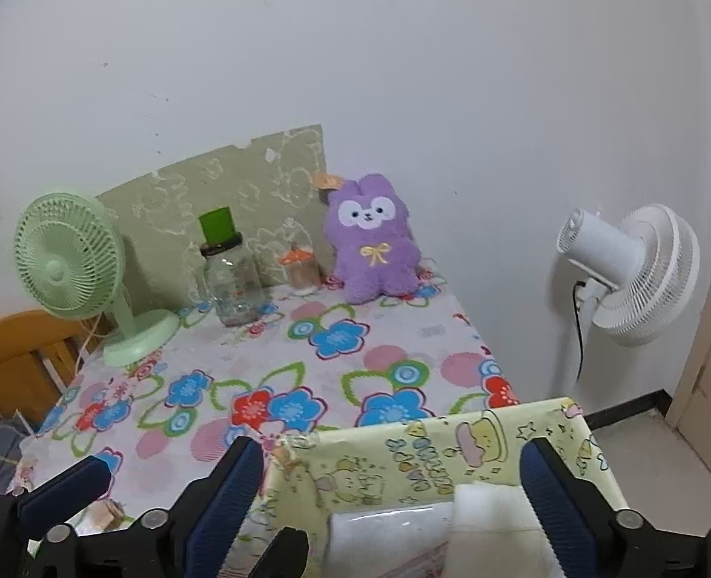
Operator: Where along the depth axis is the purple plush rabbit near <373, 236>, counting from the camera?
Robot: 56.9 centimetres, roughly.
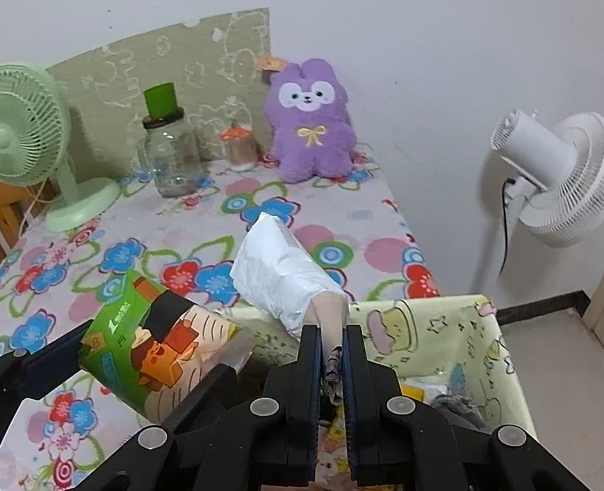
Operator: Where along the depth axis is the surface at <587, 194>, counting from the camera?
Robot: 44.1 centimetres, roughly.
